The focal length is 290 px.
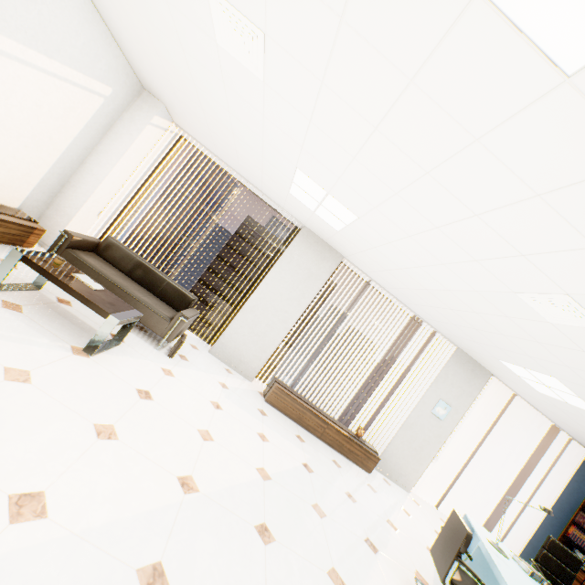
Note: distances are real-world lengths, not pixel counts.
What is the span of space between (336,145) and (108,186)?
4.20 m

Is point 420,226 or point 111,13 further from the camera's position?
point 111,13

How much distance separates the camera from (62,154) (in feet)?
14.0

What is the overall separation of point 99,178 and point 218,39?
3411 millimetres

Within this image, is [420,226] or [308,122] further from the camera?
[420,226]

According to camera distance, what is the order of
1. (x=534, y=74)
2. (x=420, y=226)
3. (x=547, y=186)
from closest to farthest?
(x=534, y=74) → (x=547, y=186) → (x=420, y=226)

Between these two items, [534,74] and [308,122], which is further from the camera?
[308,122]

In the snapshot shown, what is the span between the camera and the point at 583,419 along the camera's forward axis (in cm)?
480

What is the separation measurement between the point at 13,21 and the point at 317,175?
10.8ft

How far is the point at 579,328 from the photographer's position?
264cm

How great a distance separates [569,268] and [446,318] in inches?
116

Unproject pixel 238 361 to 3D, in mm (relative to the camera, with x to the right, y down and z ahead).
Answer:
(-1030, 1307, 5539)

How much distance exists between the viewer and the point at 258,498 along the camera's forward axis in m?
2.70

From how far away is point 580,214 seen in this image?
5.45ft

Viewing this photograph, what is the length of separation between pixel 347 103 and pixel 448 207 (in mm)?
1119

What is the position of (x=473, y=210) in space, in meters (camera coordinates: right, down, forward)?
(1.37, -0.62, 2.20)

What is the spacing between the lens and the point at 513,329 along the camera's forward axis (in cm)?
357

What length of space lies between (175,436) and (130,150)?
4511 mm

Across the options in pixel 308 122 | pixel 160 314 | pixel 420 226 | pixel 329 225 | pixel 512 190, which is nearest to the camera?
pixel 512 190

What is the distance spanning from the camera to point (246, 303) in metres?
5.53

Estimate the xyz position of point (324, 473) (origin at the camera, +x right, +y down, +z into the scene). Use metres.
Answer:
(0.46, 2.57, 4.16)

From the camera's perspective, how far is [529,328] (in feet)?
10.7

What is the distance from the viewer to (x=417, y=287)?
177 inches
